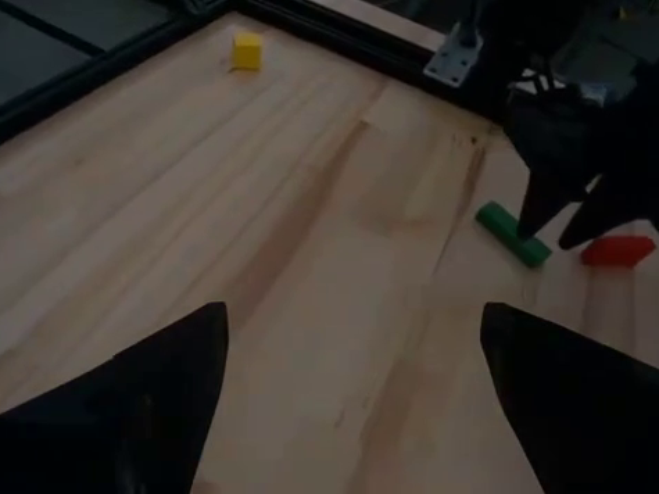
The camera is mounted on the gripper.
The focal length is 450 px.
- Suppose the green cube at (x=495, y=218) slid a tiny bit right within the picture. Would its on-screen distance from the red block at (x=618, y=250) grow?
- no
- If you guide a person facing the camera toward the green cube at (x=495, y=218) by clock directions, with 12 straight ahead, is it closer to 9 o'clock or 3 o'clock?
- 9 o'clock
- Which border of the frame, right or left, lies furthest from the red block at (x=618, y=250)?
- left
